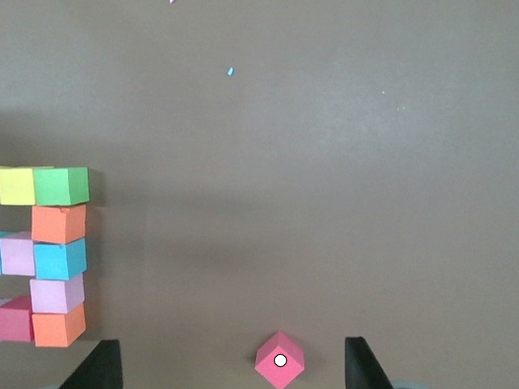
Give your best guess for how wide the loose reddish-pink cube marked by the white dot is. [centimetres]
7.7 cm.
